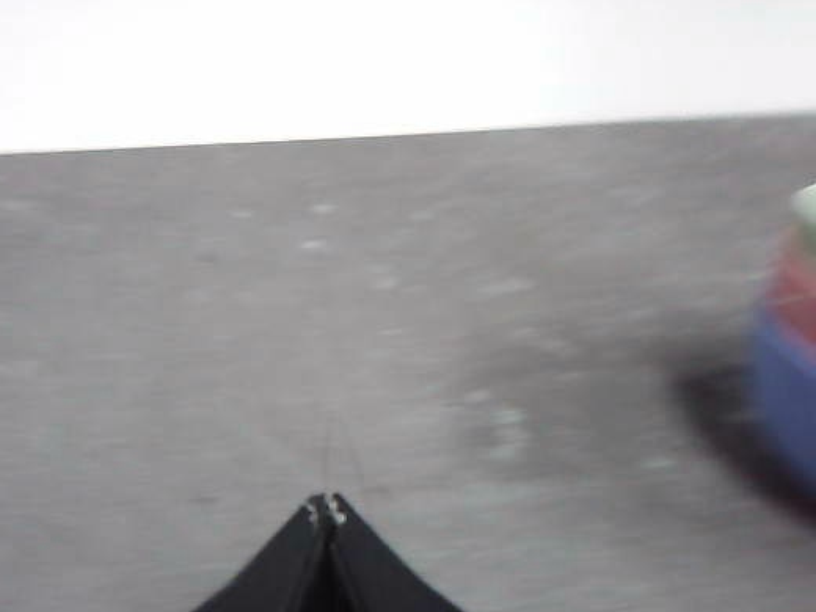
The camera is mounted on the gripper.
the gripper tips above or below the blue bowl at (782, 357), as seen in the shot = below
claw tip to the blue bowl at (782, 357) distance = 22.1 centimeters
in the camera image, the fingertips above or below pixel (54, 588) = above
